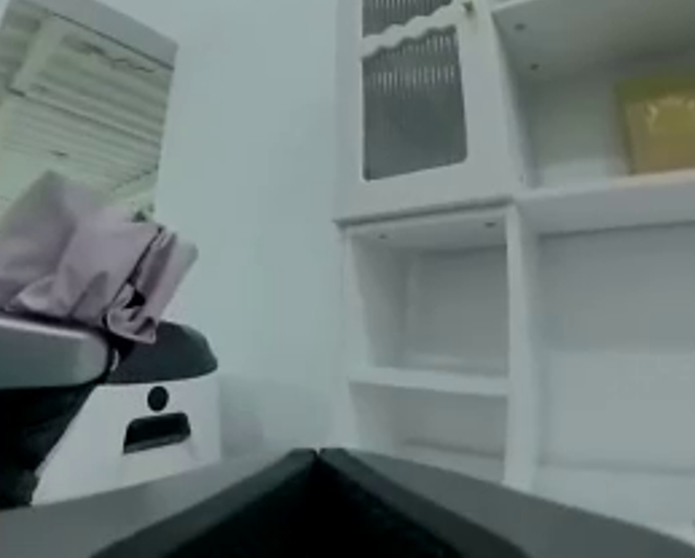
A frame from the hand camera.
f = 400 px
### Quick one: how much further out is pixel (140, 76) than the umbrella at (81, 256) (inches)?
Pixel (140, 76) is farther by 81.6 inches.

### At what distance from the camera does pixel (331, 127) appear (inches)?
41.2 inches from the camera.

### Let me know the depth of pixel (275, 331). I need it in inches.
Somewhere near 43.3 inches.

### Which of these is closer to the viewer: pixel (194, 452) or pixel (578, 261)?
Should be pixel (578, 261).

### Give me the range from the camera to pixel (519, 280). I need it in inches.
20.6 inches, roughly.

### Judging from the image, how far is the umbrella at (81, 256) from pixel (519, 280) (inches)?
Best guess: 19.8 inches.

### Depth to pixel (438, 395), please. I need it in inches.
Estimated at 31.5 inches.

